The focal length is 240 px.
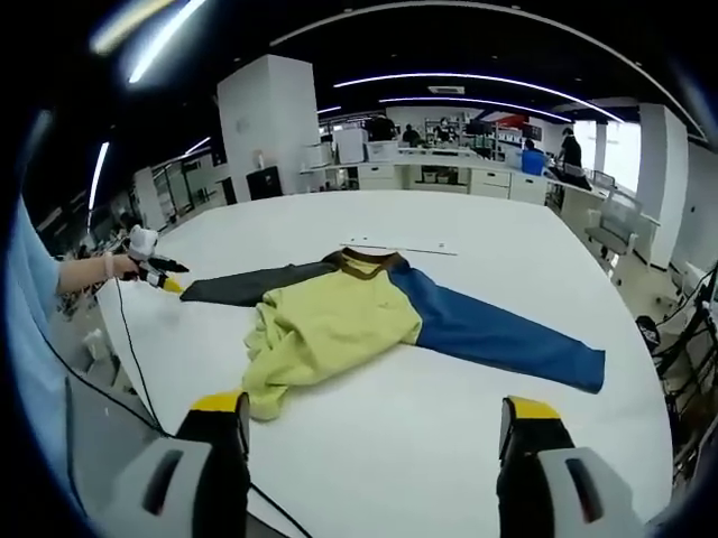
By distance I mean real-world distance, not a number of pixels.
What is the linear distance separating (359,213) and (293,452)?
0.75 meters

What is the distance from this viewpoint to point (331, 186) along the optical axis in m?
2.94

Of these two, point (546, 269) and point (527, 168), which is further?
point (527, 168)

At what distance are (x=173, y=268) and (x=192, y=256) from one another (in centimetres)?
36.0

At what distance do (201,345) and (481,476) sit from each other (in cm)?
46.6

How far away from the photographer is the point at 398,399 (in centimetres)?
25.5

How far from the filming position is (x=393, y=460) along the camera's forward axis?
19.4 cm

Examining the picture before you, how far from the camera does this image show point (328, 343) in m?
0.29

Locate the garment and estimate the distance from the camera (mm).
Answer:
[370,319], 329 mm

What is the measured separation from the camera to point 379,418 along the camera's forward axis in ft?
0.78

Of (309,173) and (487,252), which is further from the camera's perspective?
(309,173)

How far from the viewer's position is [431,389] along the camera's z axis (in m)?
0.26

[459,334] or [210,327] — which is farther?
[210,327]

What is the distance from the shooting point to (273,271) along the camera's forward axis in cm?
52.2

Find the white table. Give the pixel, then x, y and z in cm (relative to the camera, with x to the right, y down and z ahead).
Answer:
(539, 269), at (37.9, -4.2, 43.8)

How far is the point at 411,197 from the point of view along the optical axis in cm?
94.3

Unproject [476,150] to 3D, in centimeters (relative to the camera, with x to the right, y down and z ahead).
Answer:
(249.9, -327.7, 455.8)

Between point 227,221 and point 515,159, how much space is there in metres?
2.80

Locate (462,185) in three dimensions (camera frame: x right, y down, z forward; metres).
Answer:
(1.790, -2.010, 4.088)
